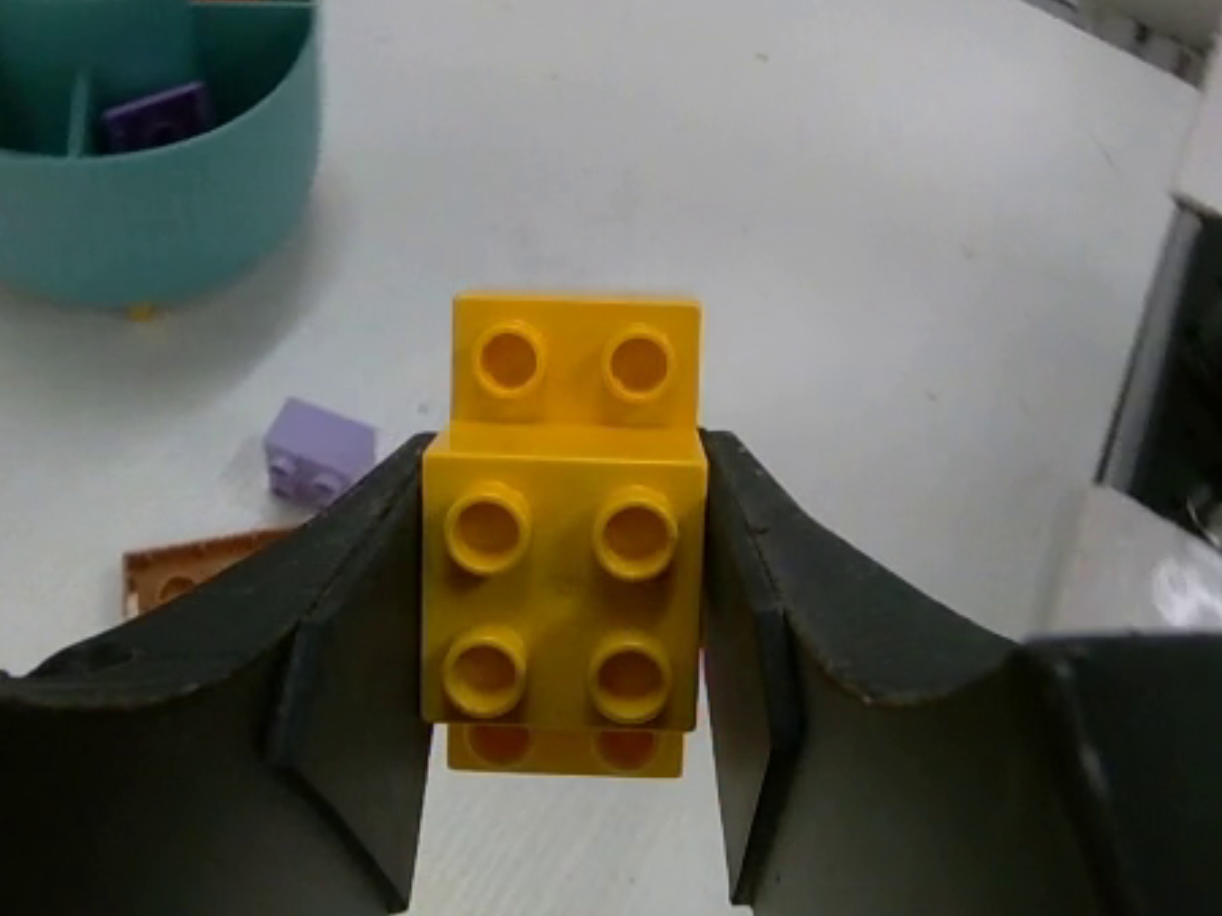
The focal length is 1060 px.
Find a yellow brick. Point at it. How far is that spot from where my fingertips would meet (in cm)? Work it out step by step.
Where the fingertips would meet: pixel (567, 453), depth: about 14.9 cm
Yellow brick: pixel (489, 749), depth: about 13.0 cm
Ahead = object depth - fingertip depth = 13.0 - 14.9 = -1.9 cm
Right of the fingertips: about -0.9 cm
Down from the fingertips: about 3.4 cm
Straight-line distance = sqrt(ahead^2 + right^2 + down^2) = sqrt((-1.9)^2 + (-0.9)^2 + 3.4^2) = 4.0 cm
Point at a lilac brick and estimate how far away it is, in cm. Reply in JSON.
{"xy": [321, 451], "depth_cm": 34.3}
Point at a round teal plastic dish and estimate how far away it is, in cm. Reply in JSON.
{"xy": [20, 9], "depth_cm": 31.5}
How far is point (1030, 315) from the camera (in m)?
0.486
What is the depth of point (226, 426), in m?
0.376
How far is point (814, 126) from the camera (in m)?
0.532
